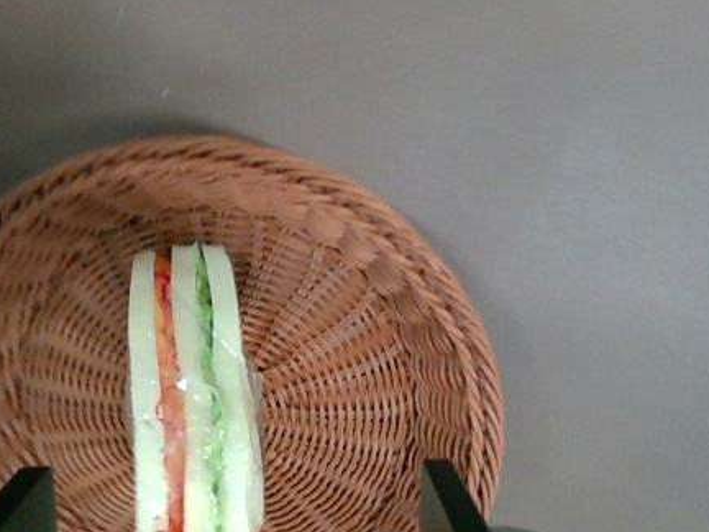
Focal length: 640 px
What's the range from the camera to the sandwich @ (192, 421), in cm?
26.3 centimetres
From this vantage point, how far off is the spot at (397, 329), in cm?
34.4 centimetres
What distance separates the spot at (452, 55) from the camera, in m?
0.321 metres
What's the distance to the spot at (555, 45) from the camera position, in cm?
32.1 centimetres
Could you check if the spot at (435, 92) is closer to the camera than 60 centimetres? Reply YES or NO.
YES
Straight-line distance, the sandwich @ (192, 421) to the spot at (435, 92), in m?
0.198 metres
